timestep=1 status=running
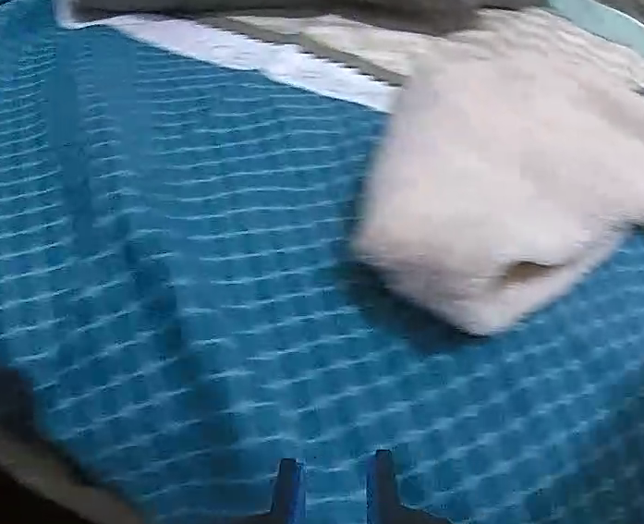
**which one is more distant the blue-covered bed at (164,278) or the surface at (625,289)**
The surface at (625,289).

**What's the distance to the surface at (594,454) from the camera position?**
Approx. 17.9 centimetres.

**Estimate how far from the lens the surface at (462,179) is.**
Approx. 22.7 centimetres.

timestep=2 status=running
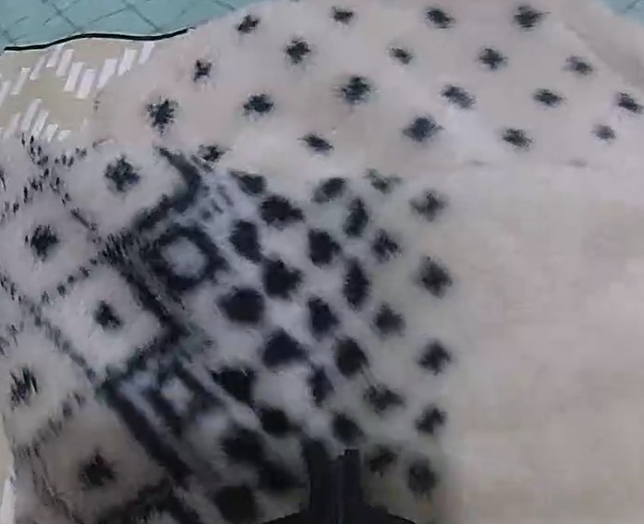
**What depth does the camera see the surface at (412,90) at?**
Approx. 15.7 centimetres.

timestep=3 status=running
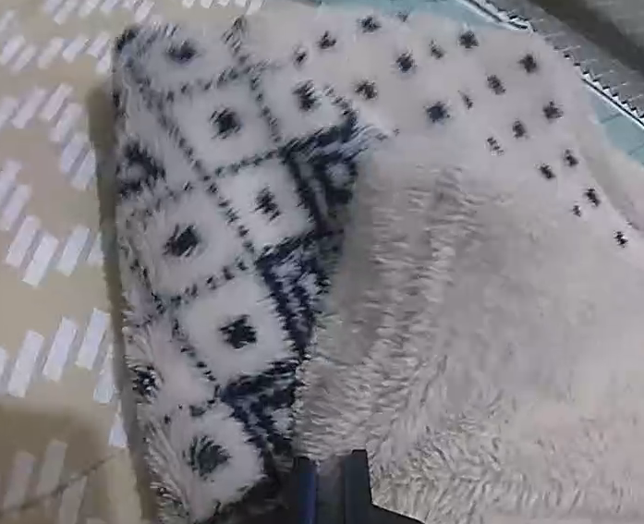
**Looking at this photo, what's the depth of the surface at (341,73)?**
Approx. 19.0 centimetres.

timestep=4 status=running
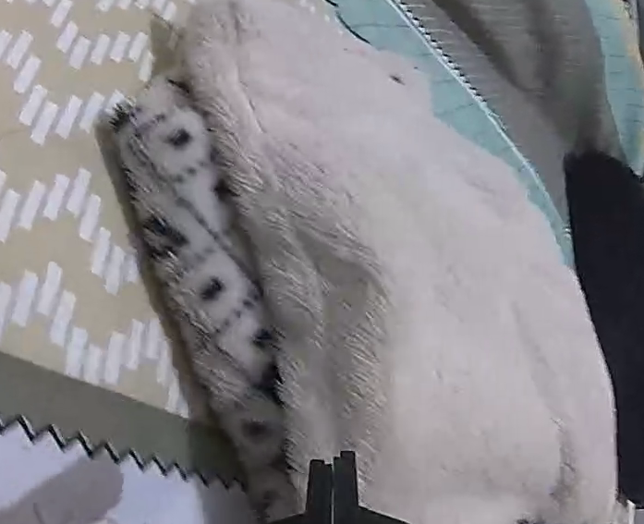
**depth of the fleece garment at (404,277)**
Approx. 19.3 centimetres.

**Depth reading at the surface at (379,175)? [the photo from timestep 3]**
Approx. 14.0 centimetres.

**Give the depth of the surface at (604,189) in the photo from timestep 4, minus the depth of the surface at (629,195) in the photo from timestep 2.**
59.3 centimetres.

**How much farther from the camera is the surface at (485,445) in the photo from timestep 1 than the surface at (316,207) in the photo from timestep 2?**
4.9 centimetres.

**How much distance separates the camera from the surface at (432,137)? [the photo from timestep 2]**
Approx. 15.0 centimetres.

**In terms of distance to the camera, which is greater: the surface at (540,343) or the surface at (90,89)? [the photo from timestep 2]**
The surface at (90,89).

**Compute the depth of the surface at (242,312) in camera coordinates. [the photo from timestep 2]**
Approx. 11.7 centimetres.

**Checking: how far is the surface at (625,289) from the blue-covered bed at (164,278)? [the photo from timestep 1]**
Approx. 19.7 centimetres.

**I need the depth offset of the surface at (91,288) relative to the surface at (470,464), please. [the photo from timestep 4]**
Approx. -4.2 centimetres.

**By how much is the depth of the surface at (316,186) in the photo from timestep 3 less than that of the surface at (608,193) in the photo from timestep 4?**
58.5 centimetres.

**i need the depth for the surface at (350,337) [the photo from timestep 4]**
Approx. 17.6 centimetres.

